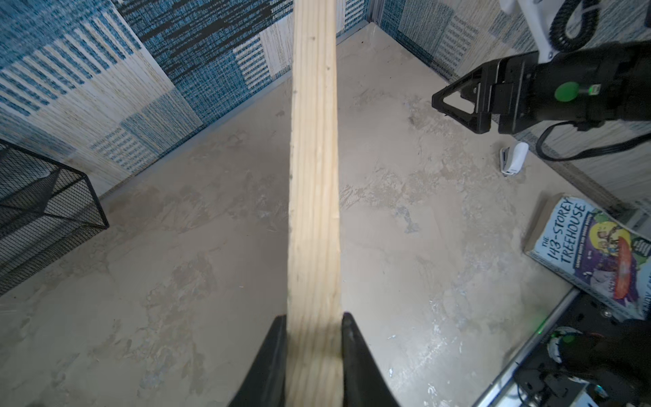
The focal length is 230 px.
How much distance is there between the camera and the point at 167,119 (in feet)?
1.678

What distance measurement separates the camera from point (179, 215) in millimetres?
493

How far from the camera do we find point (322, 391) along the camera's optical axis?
0.243ft

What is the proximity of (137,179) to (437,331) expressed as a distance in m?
0.700

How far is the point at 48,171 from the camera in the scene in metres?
0.391

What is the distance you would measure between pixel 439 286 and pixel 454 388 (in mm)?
149

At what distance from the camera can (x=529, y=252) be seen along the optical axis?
427 millimetres

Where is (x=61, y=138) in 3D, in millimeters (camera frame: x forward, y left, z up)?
(410, 455, 99)

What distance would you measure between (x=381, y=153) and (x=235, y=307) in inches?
16.69

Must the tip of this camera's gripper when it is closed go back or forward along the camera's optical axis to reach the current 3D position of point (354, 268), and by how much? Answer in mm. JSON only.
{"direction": "forward", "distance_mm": 347}

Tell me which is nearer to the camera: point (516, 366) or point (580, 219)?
point (516, 366)

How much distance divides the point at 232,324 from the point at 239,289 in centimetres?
5.7

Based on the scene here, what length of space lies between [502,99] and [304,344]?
0.281 meters

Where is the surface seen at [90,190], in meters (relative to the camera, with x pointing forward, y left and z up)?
(0.428, 0.419, 0.012)

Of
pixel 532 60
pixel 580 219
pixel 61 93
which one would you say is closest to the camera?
pixel 532 60

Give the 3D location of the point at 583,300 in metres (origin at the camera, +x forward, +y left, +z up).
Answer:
(0.403, -0.477, -0.170)

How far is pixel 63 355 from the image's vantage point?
42.0cm

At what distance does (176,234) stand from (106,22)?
35.1 cm

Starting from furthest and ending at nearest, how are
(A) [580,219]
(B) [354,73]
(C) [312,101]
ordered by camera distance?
(B) [354,73] > (A) [580,219] > (C) [312,101]

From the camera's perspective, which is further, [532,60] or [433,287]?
[433,287]

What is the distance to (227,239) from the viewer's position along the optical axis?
47.1cm

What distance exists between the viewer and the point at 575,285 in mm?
405

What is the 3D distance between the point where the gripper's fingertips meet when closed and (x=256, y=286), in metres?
0.378

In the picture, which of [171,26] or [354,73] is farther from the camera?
[354,73]

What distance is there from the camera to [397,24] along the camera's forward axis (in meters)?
0.643

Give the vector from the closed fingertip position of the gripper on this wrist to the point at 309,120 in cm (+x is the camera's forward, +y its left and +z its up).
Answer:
(0.6, 0.1, 8.2)

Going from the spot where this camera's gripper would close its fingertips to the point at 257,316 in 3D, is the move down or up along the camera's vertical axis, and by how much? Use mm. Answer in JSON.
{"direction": "down", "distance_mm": 155}
